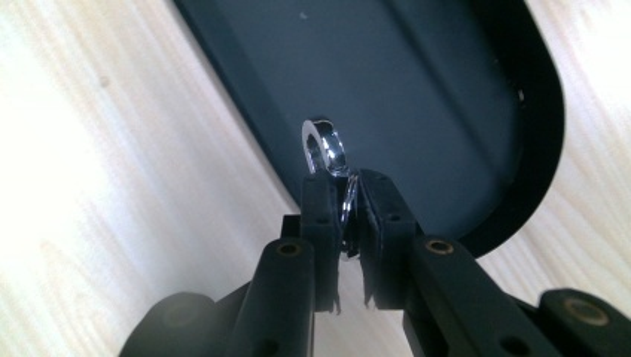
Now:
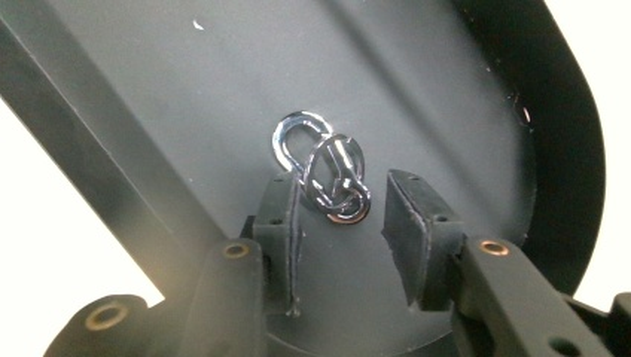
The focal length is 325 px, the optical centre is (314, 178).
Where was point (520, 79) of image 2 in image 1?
[517, 68]
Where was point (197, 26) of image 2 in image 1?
[302, 16]
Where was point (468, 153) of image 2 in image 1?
[476, 118]
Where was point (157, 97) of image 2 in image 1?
[272, 61]
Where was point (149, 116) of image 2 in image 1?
[266, 73]
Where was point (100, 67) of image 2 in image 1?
[239, 39]
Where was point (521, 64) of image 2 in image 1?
[519, 58]
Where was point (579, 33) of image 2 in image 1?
[567, 40]
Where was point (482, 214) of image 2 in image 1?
[483, 162]
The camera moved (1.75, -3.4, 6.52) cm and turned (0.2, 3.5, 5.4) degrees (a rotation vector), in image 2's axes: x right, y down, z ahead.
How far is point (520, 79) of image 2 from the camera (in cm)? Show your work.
Same point in image 1: (517, 68)
Lens distortion: small
Corrected for the turn = (517, 68) rotated by (-0.2, -3.5, -5.4) degrees = (480, 56)
Parallax in x = 480 - 520 = -40 px
Pixels from centre = 480 - 314 = 166 px
Depth = (focal length * move right - pixels from centre * move ahead) / parallax = (325 * 1.75 - 166 * 6.52) / (-40) = (568.75 - 1082.32) / (-40) = -513.57 / (-40) = 12.8 cm
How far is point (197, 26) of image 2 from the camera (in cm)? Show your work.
Same point in image 1: (302, 16)
Lens distortion: small
Corrected for the turn = (302, 16) rotated by (-0.2, -3.5, -5.4) degrees = (267, 19)
Parallax in x = 267 - 197 = 70 px
Pixels from centre = 267 - 314 = -47 px
Depth = (focal length * move right - pixels from centre * move ahead) / parallax = (325 * 1.75 - (-47) * 6.52) / 70 = (568.75 - (-306.44)) / 70 = 875.19 / 70 = 12.5 cm
